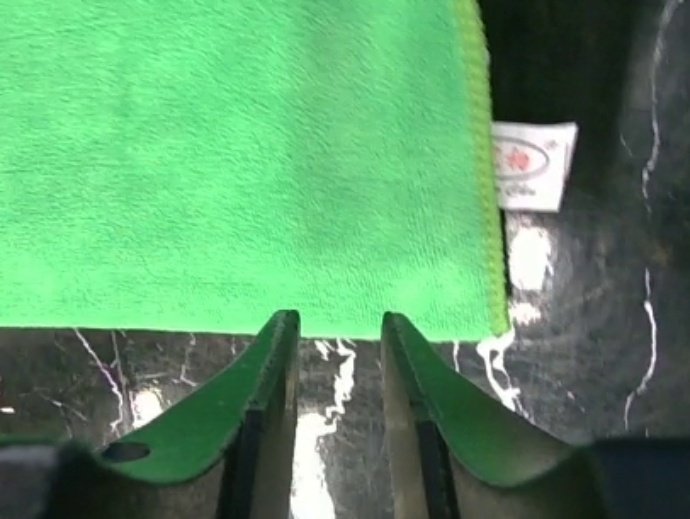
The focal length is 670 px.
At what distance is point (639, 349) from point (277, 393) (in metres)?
0.133

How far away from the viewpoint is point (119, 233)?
0.216 meters

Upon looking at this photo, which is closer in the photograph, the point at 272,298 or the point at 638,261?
the point at 638,261

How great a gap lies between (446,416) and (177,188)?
0.138 meters

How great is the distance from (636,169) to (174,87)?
0.424 feet

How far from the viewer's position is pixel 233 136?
19.1 cm

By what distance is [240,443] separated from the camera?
8.0 cm

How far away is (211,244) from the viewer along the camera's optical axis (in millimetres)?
209

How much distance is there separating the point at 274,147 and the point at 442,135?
0.156 feet

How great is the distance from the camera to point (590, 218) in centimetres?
18.3

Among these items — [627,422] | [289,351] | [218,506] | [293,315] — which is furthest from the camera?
[627,422]

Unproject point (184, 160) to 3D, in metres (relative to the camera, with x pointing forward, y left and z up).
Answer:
(0.199, 0.048, 0.030)

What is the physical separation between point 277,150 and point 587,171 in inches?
3.35

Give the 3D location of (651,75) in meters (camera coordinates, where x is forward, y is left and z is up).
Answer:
(0.164, -0.077, 0.046)

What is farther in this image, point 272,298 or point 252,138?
point 272,298

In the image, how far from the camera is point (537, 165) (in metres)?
0.180

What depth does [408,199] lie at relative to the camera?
185 mm

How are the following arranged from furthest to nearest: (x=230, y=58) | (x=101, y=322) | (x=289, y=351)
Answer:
(x=101, y=322) > (x=230, y=58) > (x=289, y=351)

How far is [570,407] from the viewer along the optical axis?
21.0 cm

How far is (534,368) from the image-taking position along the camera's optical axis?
207mm

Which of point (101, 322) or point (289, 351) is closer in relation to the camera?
point (289, 351)

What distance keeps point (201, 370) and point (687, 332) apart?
0.160 m

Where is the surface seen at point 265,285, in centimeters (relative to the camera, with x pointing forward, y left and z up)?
(20.9, 2.5, -0.8)
